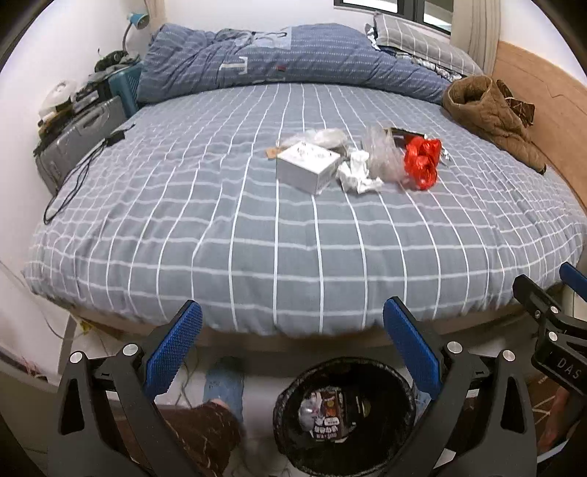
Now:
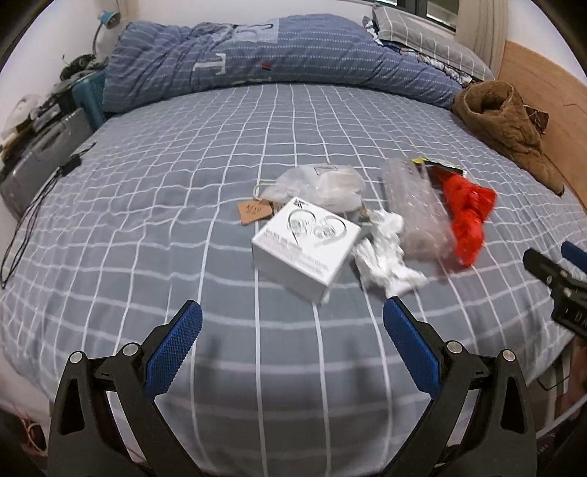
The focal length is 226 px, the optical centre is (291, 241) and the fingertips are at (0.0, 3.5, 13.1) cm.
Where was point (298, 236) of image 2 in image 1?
[303, 155]
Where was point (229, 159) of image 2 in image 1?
[257, 130]
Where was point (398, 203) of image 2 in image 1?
[368, 147]
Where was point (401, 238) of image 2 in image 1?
[368, 164]
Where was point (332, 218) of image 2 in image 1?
[324, 150]
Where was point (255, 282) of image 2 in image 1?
[277, 183]
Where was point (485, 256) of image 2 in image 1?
[440, 187]
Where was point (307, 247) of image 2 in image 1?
[308, 160]
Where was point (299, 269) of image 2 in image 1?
[302, 166]
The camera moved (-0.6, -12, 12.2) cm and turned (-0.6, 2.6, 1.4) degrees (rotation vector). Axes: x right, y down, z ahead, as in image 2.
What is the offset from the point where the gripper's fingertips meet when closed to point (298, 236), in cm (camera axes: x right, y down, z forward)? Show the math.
Same point in image 1: (303, 155)
Lens distortion: too large to triangulate
Estimated depth ≈ 18.2 cm
Right of the camera = (x − centre x) × depth ÷ focal length = (298 − 291) × 18.2 ÷ 226 = 0.6 cm
Down from the camera = (y − centre y) × depth ÷ focal length = (236 − 241) × 18.2 ÷ 226 = -0.4 cm
Offset = (right, down, depth) − fingertips = (0.6, -0.4, 18.2) − (0.0, 3.5, 13.1) = (0.6, -3.9, 5.1) cm
Is that point where the fingertips would close? no
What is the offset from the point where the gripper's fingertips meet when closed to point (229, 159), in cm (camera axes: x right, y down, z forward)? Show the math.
Same point in image 1: (257, 130)
Lens distortion: too large to triangulate
Estimated depth ≈ 31.8 cm
Right of the camera ≈ -9.3 cm
Down from the camera ≈ -12.3 cm
Offset = (right, down, depth) − fingertips = (-9.3, -12.3, 31.8) − (0.0, 3.5, 13.1) = (-9.3, -15.8, 18.7) cm
Is that point where the fingertips would close? no
